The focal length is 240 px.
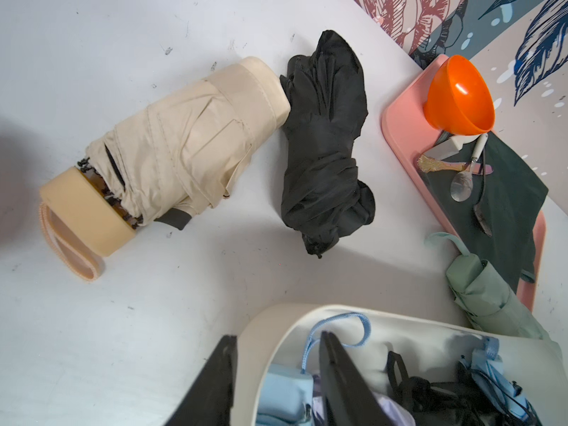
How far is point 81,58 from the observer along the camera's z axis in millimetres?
177

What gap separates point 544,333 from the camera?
0.987 feet

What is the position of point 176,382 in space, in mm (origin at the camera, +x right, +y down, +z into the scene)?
(-75, 110, 166)

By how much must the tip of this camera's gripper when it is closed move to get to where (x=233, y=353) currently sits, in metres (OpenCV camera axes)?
(-0.017, -0.001, -0.008)

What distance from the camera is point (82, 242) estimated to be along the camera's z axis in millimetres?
153

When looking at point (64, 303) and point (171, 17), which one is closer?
point (64, 303)

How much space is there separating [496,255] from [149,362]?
1.569 feet

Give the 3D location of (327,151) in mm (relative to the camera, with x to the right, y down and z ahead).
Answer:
(37, -49, 203)

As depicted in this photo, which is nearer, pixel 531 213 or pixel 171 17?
pixel 171 17

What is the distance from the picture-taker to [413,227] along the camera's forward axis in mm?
318

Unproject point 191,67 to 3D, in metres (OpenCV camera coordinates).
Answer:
(-0.086, -0.126, 0.217)

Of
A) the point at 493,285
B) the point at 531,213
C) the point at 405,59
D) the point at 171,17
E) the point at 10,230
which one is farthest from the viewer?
the point at 531,213

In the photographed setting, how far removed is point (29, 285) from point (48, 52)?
154mm

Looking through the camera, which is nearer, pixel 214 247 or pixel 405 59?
pixel 214 247

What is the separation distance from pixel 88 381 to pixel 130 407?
30mm

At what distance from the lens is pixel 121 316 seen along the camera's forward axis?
0.159m

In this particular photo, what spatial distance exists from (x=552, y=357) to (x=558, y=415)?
0.174 ft

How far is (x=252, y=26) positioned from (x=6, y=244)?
0.906 feet

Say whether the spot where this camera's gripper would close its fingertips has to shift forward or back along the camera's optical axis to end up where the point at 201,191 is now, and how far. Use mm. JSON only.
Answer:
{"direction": "forward", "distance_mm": 77}

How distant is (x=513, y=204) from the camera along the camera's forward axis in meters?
0.437

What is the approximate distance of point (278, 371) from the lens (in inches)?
6.28

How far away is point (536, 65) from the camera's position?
0.415m

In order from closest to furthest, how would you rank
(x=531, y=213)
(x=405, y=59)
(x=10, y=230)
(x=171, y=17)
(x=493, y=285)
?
(x=10, y=230) < (x=171, y=17) < (x=493, y=285) < (x=405, y=59) < (x=531, y=213)

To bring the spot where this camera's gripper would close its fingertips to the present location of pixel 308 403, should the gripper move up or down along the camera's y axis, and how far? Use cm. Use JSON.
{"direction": "down", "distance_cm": 6.4}

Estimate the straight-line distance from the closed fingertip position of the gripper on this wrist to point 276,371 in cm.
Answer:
7.9

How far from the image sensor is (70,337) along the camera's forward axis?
0.146 metres
